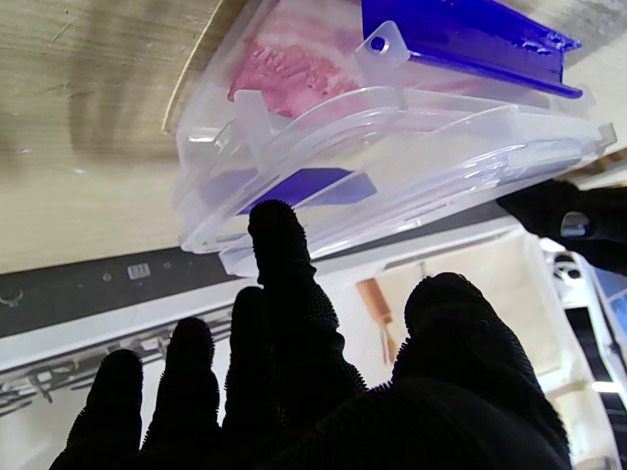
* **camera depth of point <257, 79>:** 143 mm.
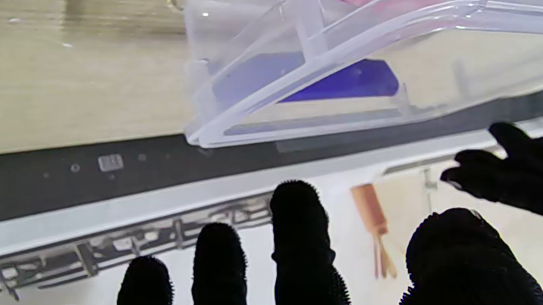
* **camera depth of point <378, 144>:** 716 mm.
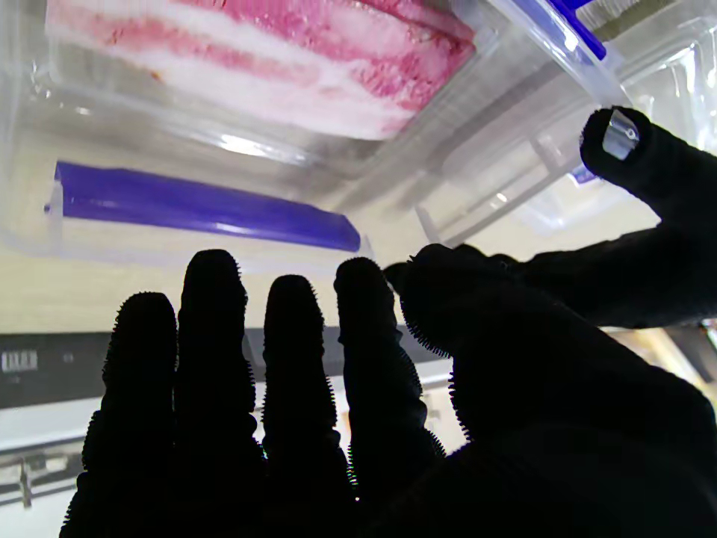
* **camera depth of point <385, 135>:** 226 mm.
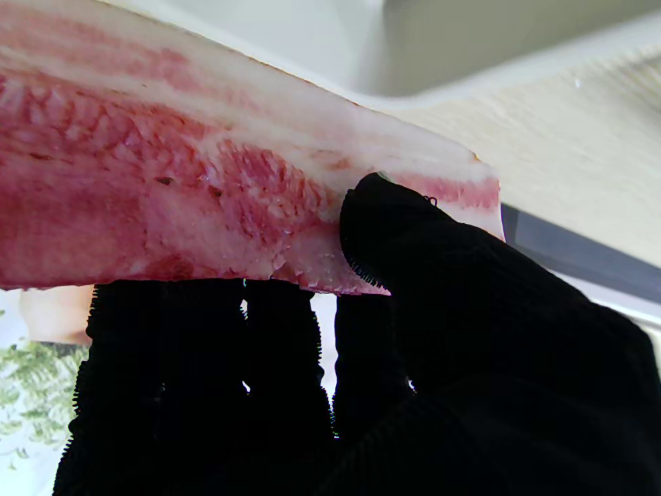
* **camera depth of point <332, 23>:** 179 mm.
